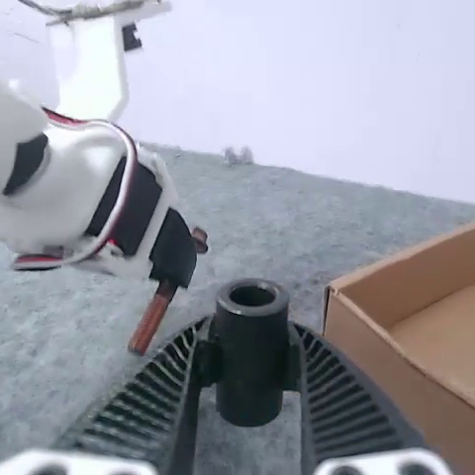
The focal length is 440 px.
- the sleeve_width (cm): 1.7
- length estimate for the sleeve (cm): 3.8
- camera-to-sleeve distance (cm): 10.8
